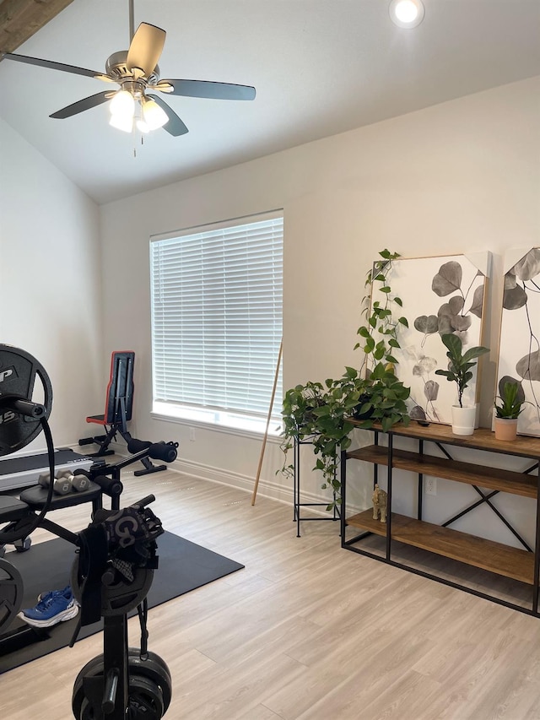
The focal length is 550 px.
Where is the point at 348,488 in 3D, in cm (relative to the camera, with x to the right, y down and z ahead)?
(53, 86, 370)

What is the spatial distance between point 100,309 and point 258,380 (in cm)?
237

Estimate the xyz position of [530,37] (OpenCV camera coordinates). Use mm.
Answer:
(1211, -1500, 2561)

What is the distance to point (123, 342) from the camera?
5.70m

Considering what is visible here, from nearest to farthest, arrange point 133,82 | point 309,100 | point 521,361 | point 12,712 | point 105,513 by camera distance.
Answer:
point 105,513, point 12,712, point 133,82, point 521,361, point 309,100

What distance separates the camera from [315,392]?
3.54 meters

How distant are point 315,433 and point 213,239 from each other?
2141 mm

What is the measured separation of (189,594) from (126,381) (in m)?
2.85

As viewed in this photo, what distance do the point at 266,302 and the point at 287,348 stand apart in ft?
1.49

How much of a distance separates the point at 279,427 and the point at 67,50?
9.58 feet

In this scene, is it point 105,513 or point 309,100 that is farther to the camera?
point 309,100

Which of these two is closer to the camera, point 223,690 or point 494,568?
point 223,690

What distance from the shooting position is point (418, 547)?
2961mm

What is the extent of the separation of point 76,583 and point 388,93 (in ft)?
10.1

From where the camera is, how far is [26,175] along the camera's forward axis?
17.0 ft

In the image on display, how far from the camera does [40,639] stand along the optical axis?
2.37 metres

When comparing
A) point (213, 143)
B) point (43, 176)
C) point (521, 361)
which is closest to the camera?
point (521, 361)

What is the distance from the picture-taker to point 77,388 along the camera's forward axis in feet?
18.7

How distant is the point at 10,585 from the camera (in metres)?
1.96

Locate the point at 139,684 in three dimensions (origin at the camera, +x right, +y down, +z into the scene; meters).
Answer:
(-0.27, 0.68, 1.16)

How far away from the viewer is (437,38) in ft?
8.90

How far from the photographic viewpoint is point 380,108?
3.31 meters
